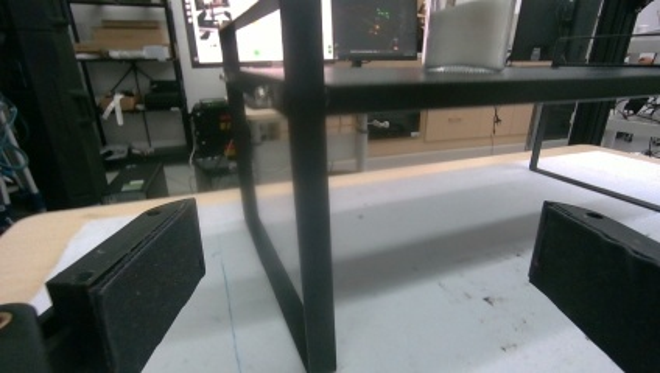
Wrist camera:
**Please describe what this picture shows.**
Two black gripper fingers frame a black metal rack with a translucent, pale object on top, standing on a white-covered table, with monitors and storage shelves in the background.

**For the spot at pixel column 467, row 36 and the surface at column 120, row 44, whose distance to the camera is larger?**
surface at column 120, row 44

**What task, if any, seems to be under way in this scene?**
The open gripper is positioned in front of a black rack and holds nothing, so the exact task is unclear.

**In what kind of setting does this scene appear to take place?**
A cluttered laboratory or workshop.

